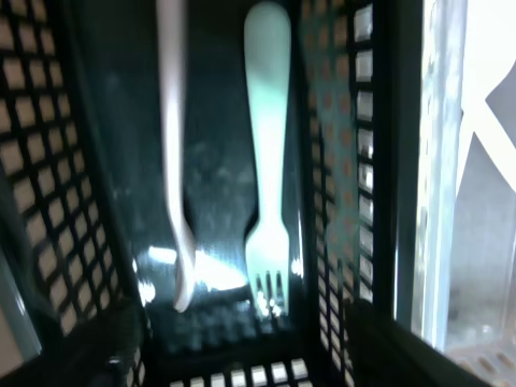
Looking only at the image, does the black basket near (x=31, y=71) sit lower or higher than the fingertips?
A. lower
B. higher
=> B.
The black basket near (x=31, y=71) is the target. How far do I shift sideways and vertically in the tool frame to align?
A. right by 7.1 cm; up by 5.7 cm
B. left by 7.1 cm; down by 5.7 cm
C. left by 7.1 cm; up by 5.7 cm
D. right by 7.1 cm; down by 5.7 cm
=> C.
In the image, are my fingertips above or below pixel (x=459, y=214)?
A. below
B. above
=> A.
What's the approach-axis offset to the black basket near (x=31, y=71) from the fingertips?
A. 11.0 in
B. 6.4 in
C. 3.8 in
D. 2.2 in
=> D.
